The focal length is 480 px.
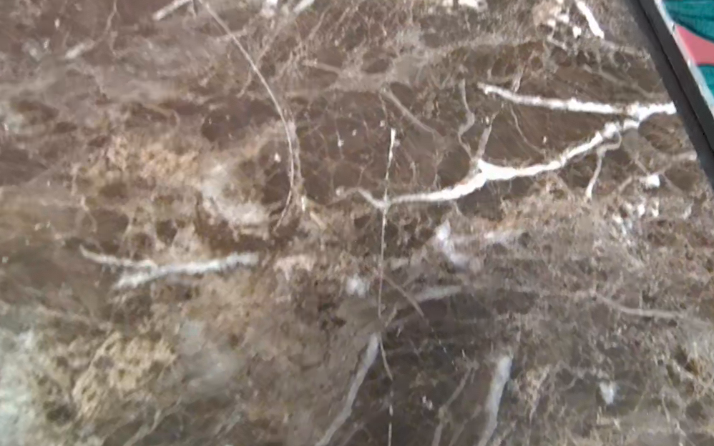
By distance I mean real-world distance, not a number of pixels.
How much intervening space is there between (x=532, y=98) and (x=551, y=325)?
0.11m

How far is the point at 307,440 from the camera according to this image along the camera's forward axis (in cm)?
17.8

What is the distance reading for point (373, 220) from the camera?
21.0cm

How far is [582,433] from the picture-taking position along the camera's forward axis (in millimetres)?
180

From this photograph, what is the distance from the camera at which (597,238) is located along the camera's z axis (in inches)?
8.33

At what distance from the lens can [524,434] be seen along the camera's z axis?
0.591 feet

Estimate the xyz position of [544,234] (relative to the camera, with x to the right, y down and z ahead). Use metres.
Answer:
(0.087, 0.005, 0.211)

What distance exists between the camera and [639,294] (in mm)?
202

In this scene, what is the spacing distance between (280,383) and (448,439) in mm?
65

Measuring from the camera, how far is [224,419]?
18.0 centimetres

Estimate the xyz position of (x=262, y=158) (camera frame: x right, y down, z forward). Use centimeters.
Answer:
(-3.8, -2.6, 21.7)

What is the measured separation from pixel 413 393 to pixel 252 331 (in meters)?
0.06

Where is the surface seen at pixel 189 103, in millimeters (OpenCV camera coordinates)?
(-69, -49, 225)

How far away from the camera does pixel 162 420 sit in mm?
180

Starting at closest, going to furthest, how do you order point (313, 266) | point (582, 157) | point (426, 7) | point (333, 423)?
point (333, 423)
point (313, 266)
point (582, 157)
point (426, 7)

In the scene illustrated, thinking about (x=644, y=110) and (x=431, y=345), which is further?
(x=644, y=110)

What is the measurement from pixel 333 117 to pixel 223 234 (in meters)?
0.07

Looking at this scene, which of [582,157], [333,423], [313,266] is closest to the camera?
[333,423]

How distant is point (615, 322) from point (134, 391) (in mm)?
188

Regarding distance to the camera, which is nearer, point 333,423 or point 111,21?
point 333,423

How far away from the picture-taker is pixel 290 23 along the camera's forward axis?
0.25 meters

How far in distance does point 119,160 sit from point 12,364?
0.07 metres

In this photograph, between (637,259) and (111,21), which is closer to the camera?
(637,259)
